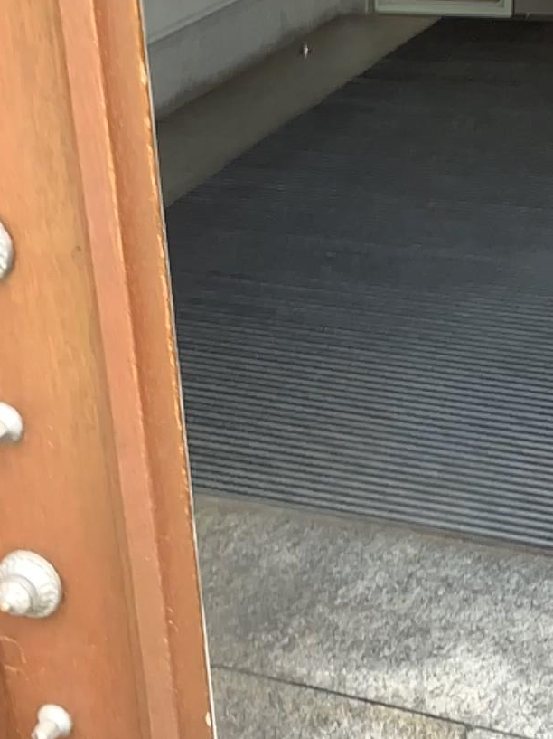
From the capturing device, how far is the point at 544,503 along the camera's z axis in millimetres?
2773

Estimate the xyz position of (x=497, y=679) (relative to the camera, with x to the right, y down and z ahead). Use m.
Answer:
(0.35, 0.49, 2.28)

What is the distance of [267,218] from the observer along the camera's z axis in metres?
4.31

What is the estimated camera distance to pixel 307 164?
4.72 metres

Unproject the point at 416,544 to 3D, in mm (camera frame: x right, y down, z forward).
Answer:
(258, 322, 2659)

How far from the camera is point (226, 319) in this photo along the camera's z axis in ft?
12.0

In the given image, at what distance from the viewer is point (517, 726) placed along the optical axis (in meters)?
2.18

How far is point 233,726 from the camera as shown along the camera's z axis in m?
2.21

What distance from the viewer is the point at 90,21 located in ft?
3.11

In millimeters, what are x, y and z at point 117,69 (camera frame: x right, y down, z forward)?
(-105, -200, 959)

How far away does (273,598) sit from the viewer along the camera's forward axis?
2513 millimetres

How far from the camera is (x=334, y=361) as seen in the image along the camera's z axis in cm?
341
